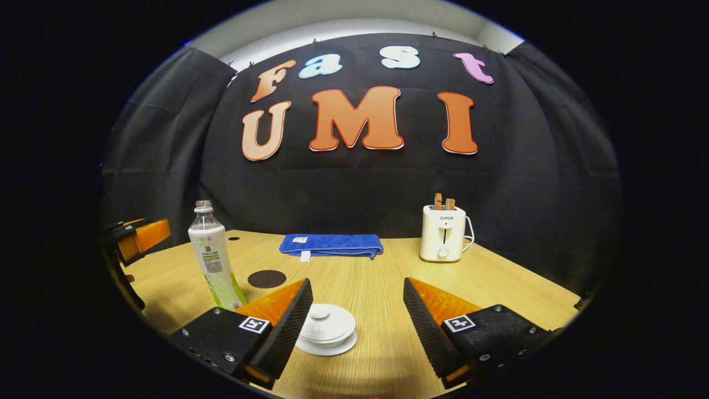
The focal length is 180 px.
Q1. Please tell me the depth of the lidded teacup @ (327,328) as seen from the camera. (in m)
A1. 0.148 m

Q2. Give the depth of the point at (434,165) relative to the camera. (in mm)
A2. 634 mm

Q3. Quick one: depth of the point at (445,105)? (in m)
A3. 0.569 m

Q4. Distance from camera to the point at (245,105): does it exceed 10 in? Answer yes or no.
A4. Yes

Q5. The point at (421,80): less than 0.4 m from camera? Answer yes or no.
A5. No

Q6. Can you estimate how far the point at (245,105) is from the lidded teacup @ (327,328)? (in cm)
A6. 111.4 cm

